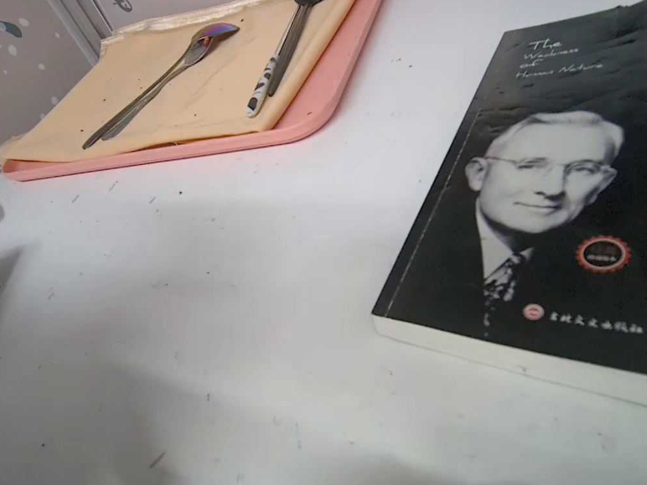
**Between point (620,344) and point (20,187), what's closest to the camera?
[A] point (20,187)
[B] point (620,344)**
[B]

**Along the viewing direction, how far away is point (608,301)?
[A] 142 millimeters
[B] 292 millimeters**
[A]

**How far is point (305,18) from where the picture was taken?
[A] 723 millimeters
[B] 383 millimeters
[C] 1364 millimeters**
[B]

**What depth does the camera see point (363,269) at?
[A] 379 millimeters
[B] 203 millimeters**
[B]

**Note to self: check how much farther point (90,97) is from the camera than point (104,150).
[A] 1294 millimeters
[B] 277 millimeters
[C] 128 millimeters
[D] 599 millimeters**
[C]

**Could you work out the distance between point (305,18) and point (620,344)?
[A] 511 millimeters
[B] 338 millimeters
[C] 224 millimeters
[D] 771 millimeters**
[B]

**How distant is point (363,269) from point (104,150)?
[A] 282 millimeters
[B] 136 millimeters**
[A]

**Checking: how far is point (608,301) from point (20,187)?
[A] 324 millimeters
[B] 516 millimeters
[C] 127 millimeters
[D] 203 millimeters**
[B]

